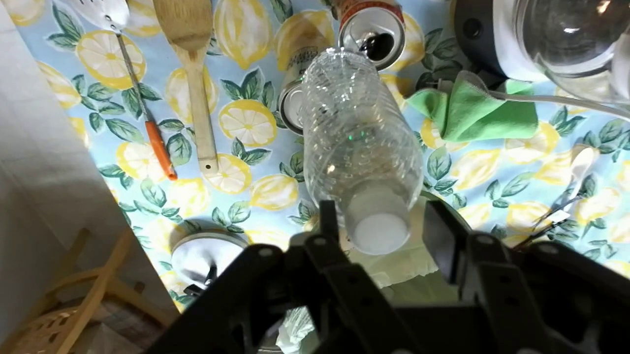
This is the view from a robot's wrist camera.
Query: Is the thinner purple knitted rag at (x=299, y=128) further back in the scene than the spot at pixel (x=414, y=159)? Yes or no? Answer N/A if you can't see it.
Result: N/A
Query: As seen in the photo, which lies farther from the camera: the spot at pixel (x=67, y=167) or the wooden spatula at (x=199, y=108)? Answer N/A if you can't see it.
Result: spot at pixel (x=67, y=167)
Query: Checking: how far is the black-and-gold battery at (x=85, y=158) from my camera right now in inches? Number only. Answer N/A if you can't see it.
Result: N/A
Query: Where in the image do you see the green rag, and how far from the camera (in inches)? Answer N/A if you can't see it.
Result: (x=488, y=118), 18.7 inches
